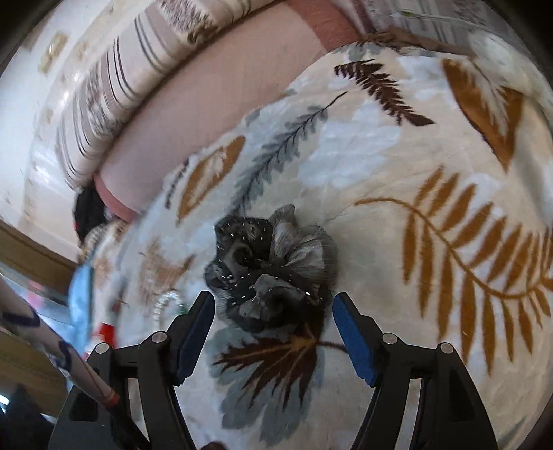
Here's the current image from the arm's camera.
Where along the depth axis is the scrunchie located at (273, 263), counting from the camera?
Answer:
5.5 in.
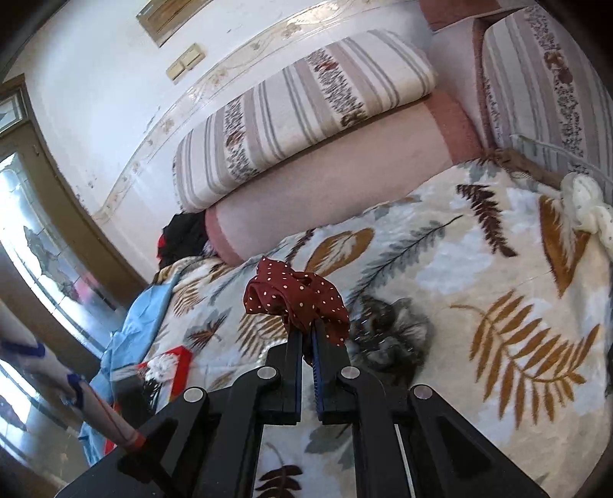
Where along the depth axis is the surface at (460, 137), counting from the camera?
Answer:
14.9 in.
